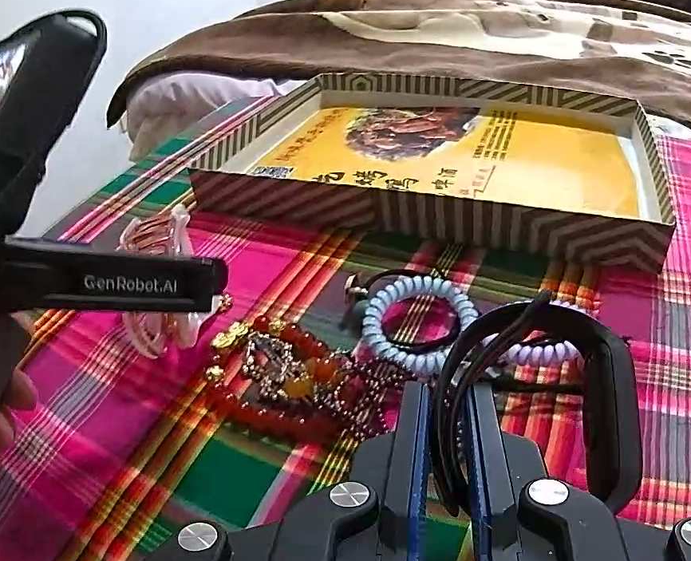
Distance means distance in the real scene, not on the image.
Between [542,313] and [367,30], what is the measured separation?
89.7cm

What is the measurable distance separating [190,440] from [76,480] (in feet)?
0.204

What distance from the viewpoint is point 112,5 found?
125.4 cm

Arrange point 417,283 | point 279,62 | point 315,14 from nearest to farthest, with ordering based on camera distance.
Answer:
1. point 417,283
2. point 279,62
3. point 315,14

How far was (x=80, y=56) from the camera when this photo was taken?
142 millimetres

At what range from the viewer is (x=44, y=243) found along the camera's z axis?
13.7 centimetres

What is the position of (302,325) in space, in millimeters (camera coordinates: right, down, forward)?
(-22, 23, 253)

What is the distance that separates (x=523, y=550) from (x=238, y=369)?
0.606 ft

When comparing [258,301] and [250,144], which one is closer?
[258,301]

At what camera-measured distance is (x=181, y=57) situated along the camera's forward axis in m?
0.766

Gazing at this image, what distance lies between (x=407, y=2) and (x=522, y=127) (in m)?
0.827

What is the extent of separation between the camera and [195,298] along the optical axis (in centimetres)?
17.5

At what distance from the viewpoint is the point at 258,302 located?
269 millimetres

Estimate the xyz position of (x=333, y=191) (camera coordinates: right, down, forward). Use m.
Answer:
(-0.008, -0.053, 0.295)

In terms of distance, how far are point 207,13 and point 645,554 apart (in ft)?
6.517

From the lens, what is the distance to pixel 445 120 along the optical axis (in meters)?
0.436

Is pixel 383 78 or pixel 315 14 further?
pixel 315 14

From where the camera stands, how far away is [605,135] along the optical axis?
1.278 ft

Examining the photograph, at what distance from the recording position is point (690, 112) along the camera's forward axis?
22.67 inches

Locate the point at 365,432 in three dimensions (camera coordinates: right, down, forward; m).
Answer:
(0.007, 0.060, 0.188)

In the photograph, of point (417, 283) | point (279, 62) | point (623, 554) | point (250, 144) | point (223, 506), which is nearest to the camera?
point (623, 554)

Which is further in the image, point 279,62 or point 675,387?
point 279,62

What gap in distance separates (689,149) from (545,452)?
36.2cm
